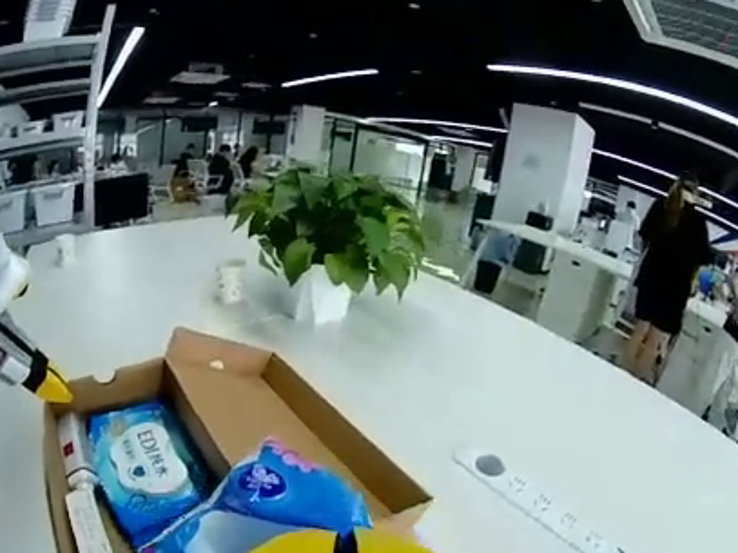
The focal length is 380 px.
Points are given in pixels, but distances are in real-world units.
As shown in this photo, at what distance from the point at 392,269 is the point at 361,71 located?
557.2 centimetres

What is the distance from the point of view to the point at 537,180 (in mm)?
5217

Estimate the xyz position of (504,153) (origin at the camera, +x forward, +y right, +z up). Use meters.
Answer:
(5.609, 2.127, 2.008)

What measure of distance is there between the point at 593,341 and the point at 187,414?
11.704 ft

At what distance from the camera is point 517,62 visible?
3.699 metres

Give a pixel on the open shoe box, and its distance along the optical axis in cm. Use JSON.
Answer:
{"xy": [358, 457], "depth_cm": 37.2}

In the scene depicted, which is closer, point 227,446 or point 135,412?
point 227,446

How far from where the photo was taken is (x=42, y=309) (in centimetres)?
63.4

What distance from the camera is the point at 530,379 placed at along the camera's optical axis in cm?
66.9

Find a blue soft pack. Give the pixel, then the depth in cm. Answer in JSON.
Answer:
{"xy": [267, 506], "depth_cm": 10.6}

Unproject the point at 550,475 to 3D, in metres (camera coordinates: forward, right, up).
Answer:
(0.421, 0.249, -0.253)

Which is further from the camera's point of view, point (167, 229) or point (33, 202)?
point (33, 202)

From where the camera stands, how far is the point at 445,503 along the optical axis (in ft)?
1.186

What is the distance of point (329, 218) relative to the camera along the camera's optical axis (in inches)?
25.89

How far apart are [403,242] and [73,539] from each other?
2.125 ft

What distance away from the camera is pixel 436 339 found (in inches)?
30.51

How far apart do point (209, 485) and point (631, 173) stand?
733.2cm

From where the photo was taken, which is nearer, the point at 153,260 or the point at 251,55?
the point at 153,260

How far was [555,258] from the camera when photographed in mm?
2999
